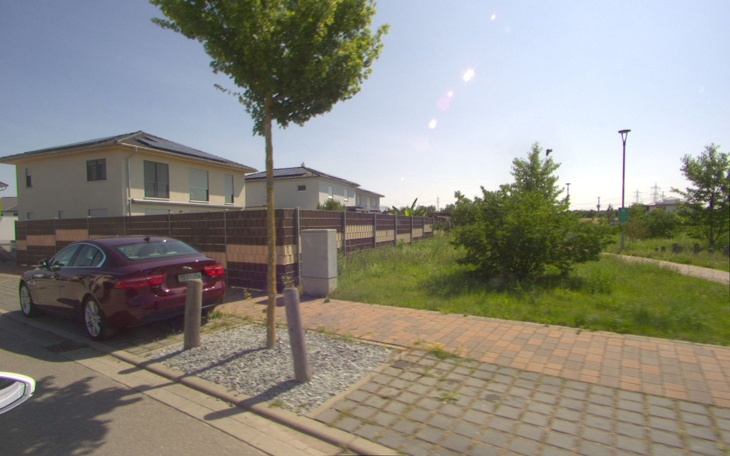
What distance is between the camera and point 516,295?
711 centimetres

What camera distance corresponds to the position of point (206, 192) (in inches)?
1045

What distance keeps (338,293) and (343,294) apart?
0.49 feet

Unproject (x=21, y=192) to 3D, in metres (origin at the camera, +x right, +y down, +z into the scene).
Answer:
(-22.51, -2.67, 24.45)

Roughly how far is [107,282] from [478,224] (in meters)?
6.60

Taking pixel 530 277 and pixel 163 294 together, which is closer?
pixel 163 294

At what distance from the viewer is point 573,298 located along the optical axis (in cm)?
670

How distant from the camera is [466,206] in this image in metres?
8.74

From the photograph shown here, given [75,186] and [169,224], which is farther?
[75,186]

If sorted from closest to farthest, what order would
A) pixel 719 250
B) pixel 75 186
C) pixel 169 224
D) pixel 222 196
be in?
pixel 169 224 → pixel 719 250 → pixel 75 186 → pixel 222 196

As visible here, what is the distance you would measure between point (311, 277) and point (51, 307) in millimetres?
4514

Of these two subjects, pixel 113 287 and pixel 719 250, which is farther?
pixel 719 250

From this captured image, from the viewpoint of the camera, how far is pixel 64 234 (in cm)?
1431

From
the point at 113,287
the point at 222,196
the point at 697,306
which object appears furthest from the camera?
the point at 222,196

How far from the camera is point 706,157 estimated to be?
18046 millimetres

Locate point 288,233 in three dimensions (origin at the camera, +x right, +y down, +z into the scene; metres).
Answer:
(-1.74, -0.04, 8.42)

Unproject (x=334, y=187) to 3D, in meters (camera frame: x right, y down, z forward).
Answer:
(-3.21, -4.81, 39.24)

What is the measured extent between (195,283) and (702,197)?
872 inches

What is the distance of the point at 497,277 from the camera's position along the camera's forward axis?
29.1 ft

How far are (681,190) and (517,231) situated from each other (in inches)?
664

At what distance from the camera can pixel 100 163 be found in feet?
70.3

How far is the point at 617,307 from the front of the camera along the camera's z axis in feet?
19.3

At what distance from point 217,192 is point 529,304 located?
25.1 meters
